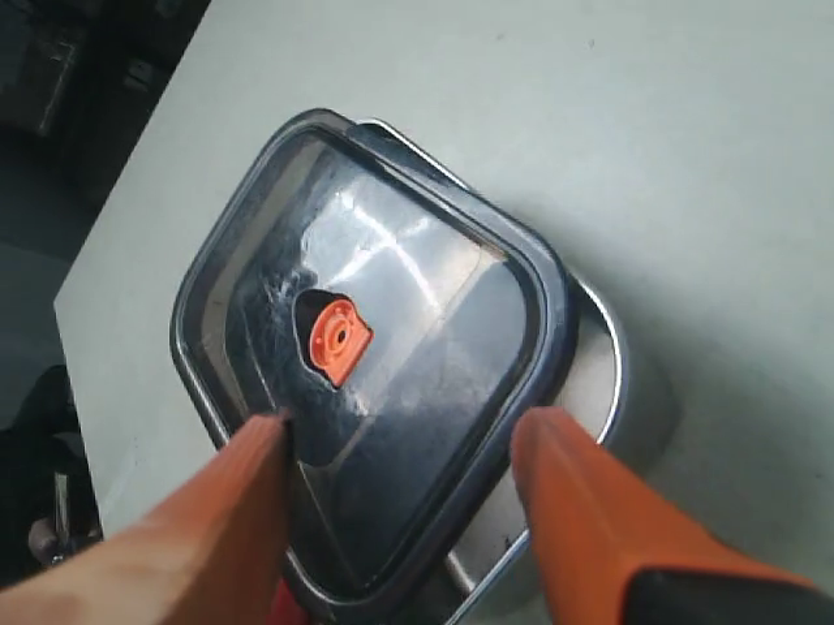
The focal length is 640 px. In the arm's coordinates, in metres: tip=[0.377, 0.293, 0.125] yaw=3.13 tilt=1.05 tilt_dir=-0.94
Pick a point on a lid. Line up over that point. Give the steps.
Lid: at (418, 298)
Spot straight below the gripper: (718, 507)
Offset right in the picture: about -0.069 m
Offset up in the picture: about 0.072 m
Picture right, in the arm's axes = (cos(yaw), sin(yaw)) = (cos(3.13), sin(3.13)) = (-1.000, 0.012)
Picture up, in the arm's axes = (-sin(yaw), cos(yaw)) = (-0.012, -1.000)
Move = offset right * picture right + offset up * picture up = -0.069 * (-1.000, 0.012) + 0.072 * (-0.012, -1.000) = (0.068, -0.073) m
Target = tip + move = (0.377, 0.293) + (0.068, -0.073) = (0.445, 0.220) m
Distance to move = sqrt(0.068^2 + (-0.073)^2) = 0.100 m
Lined up to begin with (within 0.02 m)? 0.100 >= 0.02, so no
